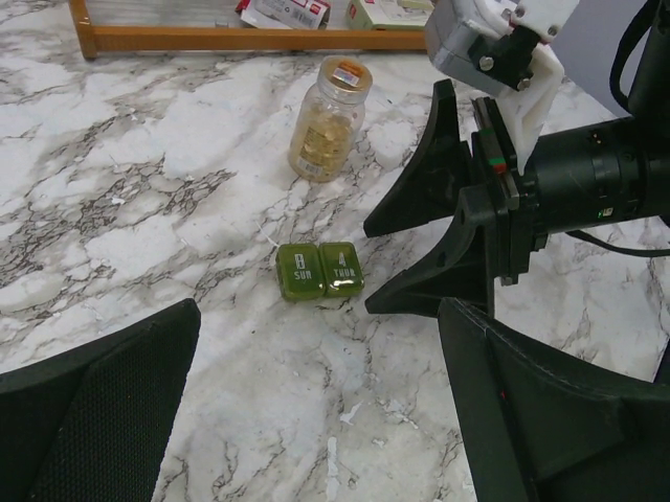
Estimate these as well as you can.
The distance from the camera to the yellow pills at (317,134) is 31.6 cm.
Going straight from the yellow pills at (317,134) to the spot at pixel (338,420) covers 20.8 cm.
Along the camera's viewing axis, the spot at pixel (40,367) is 8.5 cm out.
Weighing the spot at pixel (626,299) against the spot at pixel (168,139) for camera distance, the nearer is the spot at pixel (168,139).
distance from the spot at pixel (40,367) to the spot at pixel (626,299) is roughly 47.6 cm
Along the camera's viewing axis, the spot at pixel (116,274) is 26.8 cm out.
